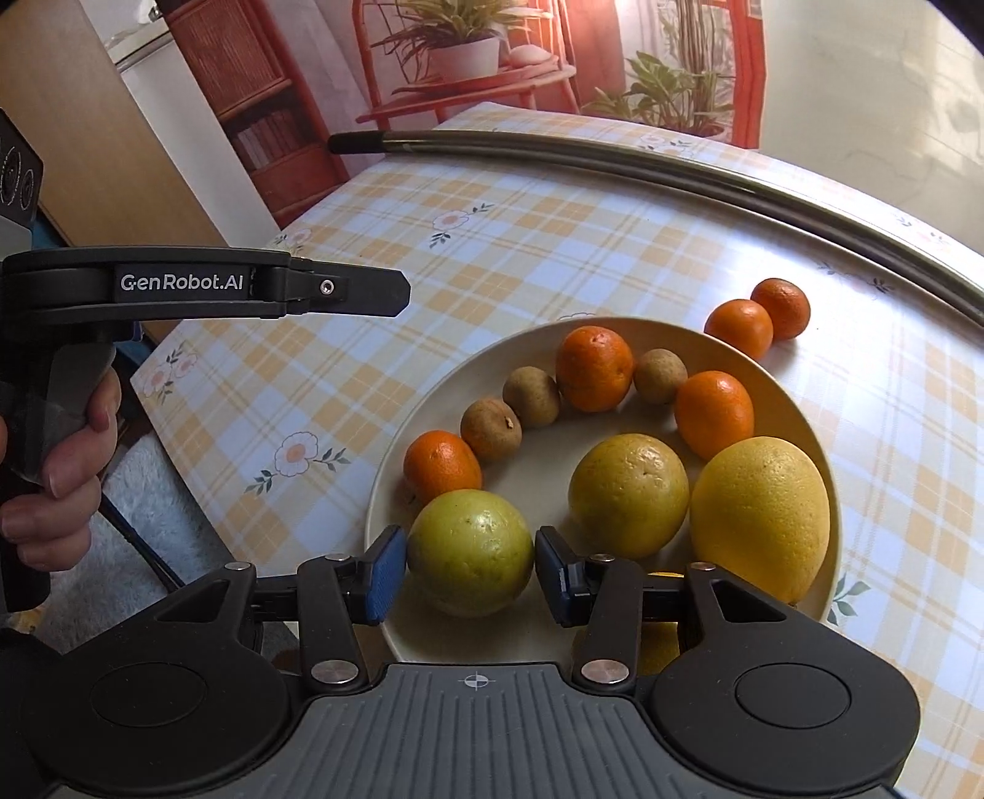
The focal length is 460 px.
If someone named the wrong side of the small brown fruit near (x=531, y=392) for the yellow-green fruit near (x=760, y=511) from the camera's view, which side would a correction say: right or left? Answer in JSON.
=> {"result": "right"}
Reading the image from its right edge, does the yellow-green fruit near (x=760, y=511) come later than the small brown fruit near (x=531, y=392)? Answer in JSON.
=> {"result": "no"}
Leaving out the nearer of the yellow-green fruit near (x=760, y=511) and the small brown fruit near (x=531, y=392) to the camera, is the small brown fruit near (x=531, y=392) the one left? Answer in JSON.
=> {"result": "yes"}
